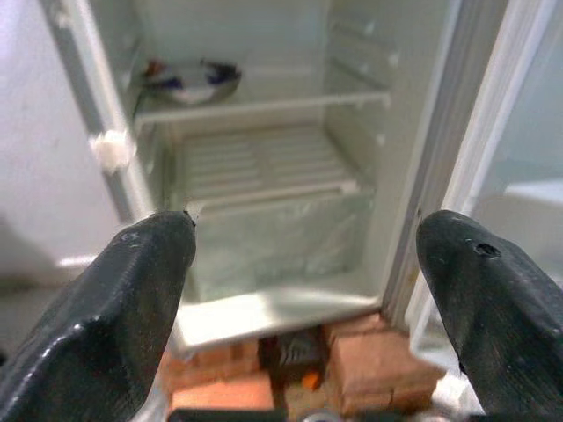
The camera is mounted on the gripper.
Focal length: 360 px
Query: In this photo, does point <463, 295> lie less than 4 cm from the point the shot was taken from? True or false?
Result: false
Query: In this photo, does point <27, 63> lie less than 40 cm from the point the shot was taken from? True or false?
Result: false
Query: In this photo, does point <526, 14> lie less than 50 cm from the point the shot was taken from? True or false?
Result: true
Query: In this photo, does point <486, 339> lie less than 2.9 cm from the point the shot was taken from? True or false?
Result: false
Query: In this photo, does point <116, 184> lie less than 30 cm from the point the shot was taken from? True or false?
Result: false
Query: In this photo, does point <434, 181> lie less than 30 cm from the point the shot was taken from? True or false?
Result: false
